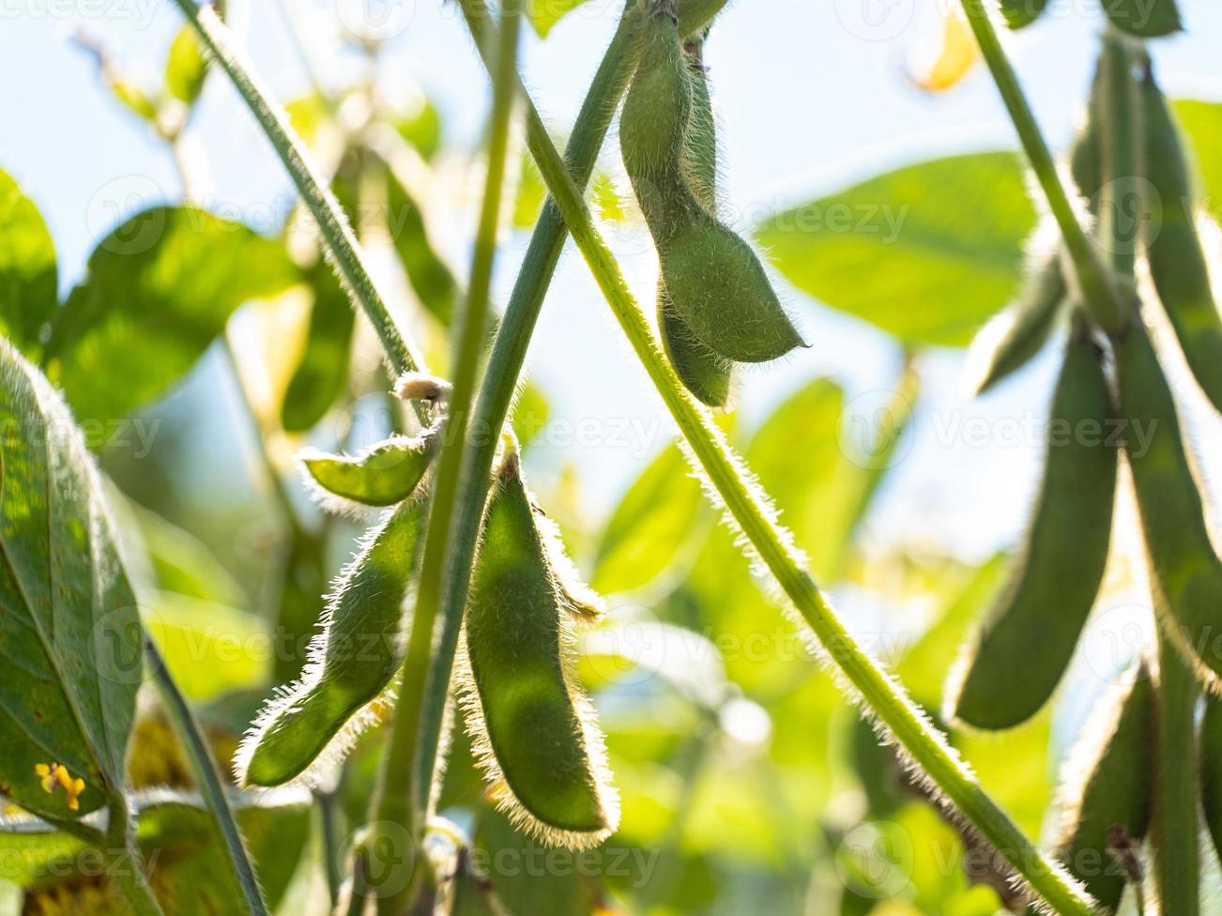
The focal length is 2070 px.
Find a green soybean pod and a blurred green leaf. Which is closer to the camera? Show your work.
Green soybean pod: at (1050, 555), depth ≈ 24.7 cm
Blurred green leaf: at (913, 247), depth ≈ 34.1 cm
Depths: 24.7 < 34.1
Closer to the camera: green soybean pod
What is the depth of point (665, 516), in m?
0.330
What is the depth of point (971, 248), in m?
0.344
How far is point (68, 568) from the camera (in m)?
0.228
